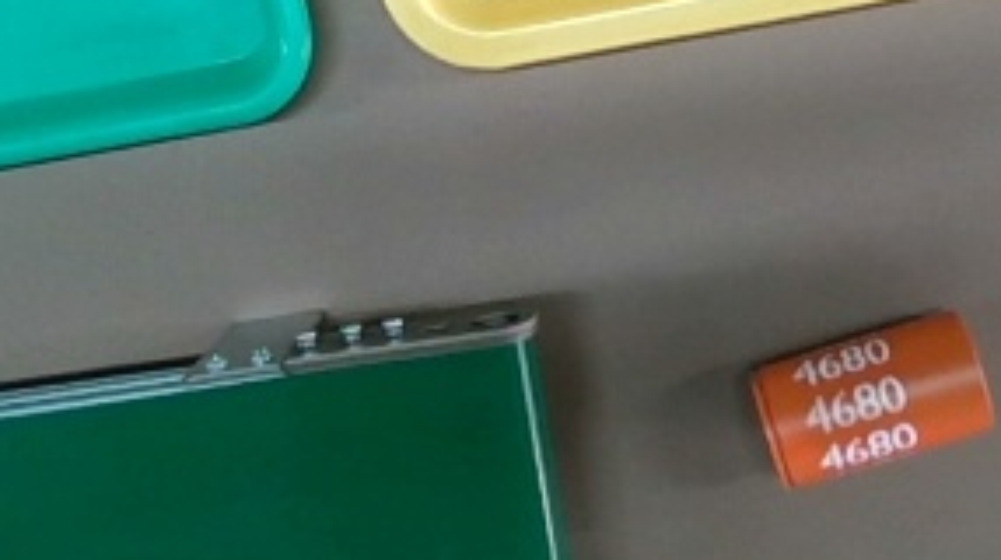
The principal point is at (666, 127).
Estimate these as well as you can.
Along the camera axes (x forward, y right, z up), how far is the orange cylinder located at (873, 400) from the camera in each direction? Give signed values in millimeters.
(475, 72, -96)
